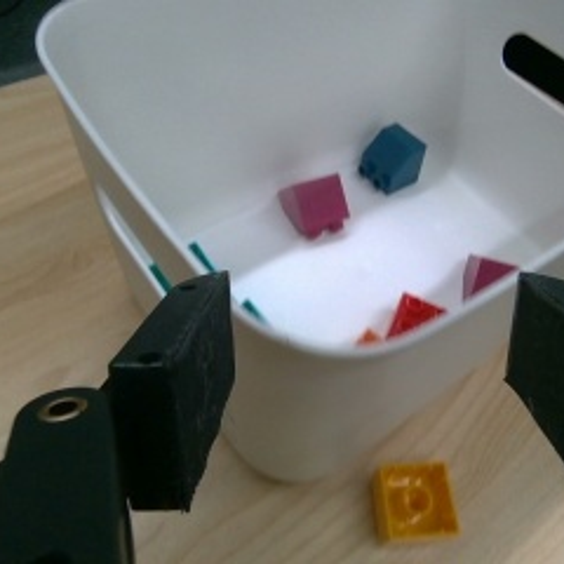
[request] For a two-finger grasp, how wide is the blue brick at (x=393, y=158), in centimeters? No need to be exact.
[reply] I'd say 4 centimeters.
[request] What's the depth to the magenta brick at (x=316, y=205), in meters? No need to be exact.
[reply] 0.31 meters, roughly.
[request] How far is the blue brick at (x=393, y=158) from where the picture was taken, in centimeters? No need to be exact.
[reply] Close to 34 centimeters.
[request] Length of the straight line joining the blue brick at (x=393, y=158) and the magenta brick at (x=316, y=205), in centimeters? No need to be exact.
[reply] 7 centimeters or so.
